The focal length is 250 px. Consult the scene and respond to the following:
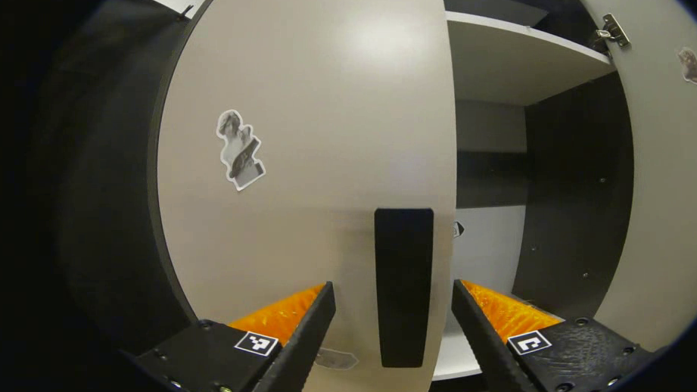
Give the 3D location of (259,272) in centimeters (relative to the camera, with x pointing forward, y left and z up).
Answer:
(16.9, 7.0, -6.5)

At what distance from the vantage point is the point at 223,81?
0.506ft

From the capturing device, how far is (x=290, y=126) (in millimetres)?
152

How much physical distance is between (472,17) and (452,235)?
221 millimetres

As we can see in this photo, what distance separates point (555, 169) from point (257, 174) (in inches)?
16.52

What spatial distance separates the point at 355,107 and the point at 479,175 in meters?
0.357

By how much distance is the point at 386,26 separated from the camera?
136 millimetres

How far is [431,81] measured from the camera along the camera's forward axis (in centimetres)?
13.8

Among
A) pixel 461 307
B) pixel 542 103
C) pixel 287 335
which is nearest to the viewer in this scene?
pixel 287 335

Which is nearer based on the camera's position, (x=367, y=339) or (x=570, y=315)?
(x=367, y=339)

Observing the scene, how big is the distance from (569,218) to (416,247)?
0.323m

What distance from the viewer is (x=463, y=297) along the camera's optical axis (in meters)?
0.116

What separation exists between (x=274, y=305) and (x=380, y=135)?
0.425ft

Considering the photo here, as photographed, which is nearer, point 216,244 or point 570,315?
point 216,244

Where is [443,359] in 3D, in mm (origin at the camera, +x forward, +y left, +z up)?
(246, -114, -263)

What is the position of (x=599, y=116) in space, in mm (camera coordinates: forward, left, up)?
(163, -310, 112)

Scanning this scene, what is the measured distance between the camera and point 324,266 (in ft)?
0.532

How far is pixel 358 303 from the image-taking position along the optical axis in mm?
164

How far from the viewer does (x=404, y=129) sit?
14.4 cm

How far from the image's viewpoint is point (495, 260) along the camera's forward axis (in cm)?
42.4

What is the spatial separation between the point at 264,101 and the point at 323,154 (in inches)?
2.48

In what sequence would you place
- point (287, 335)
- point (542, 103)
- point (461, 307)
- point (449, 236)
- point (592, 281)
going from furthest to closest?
1. point (542, 103)
2. point (592, 281)
3. point (449, 236)
4. point (461, 307)
5. point (287, 335)

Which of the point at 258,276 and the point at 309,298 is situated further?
the point at 258,276
